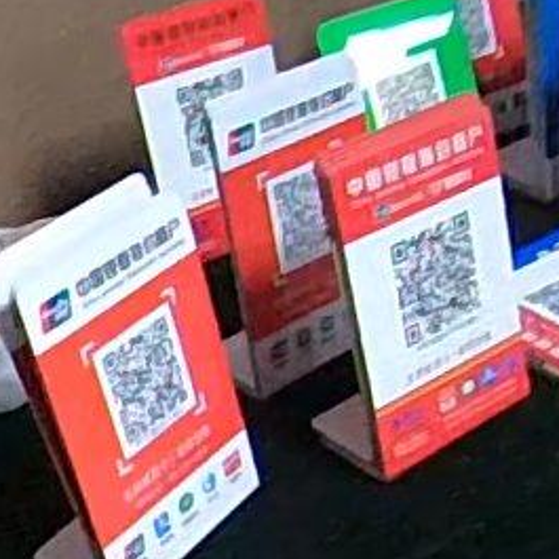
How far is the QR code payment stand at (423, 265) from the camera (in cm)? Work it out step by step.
Edges: (381, 129), (425, 460)
True size ≈ 17.1 cm
Size in the image = √((425 − 381)² + (460 − 129)²) = 334 px
Focal length ≈ 1190 px
Depth = focal length × true size / size in the image = 1190 × 17.1 / 334 = 60.9 cm
